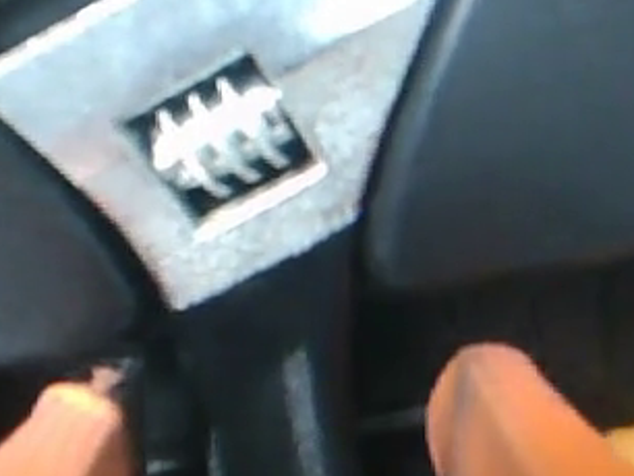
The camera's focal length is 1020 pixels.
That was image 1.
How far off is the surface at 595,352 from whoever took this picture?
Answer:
approximately 0.135 metres
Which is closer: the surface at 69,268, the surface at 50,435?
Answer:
the surface at 50,435
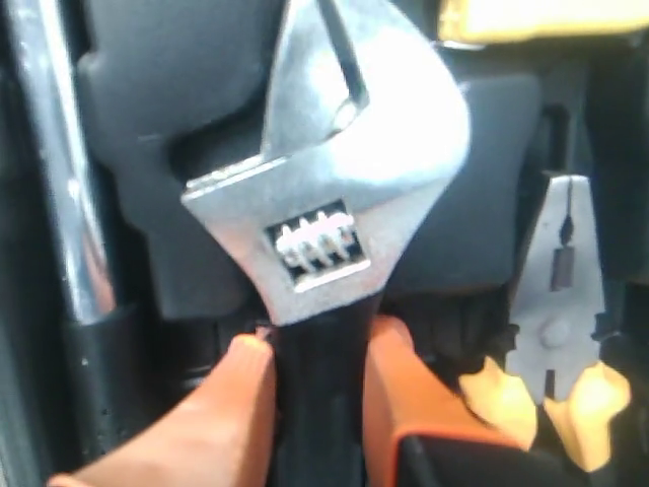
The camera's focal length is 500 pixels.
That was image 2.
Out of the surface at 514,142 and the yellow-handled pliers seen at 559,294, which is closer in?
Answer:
the surface at 514,142
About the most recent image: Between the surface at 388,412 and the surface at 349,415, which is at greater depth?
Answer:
the surface at 349,415
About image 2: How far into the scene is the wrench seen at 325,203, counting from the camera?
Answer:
approximately 0.093 metres
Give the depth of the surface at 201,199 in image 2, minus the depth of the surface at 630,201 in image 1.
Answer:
-0.020 metres
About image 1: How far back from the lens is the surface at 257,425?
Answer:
approximately 0.124 metres
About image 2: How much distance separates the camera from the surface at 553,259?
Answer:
approximately 0.124 metres
